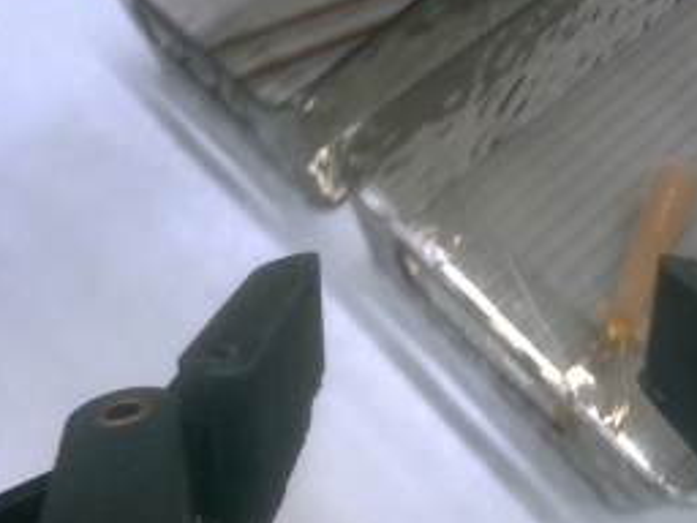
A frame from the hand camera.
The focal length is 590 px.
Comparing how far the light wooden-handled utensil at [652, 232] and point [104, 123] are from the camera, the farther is point [104, 123].
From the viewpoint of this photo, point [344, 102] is 228 millimetres away.
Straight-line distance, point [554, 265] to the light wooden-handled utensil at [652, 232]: 43 millimetres.
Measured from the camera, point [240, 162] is 306 millimetres away.
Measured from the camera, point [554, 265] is 247 millimetres away.
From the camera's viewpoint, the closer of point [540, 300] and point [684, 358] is point [684, 358].
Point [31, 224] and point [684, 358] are 310 millimetres apart.
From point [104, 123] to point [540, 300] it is 246 millimetres.
